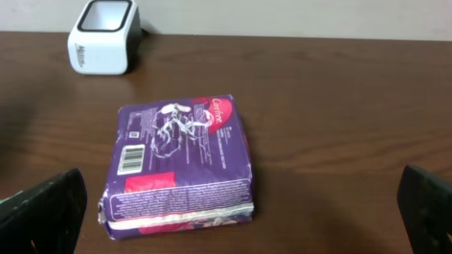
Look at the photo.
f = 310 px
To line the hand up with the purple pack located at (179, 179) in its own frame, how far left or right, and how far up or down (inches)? 1.7 to the left, 3.4 down
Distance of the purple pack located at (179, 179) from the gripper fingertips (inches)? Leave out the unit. 5.6
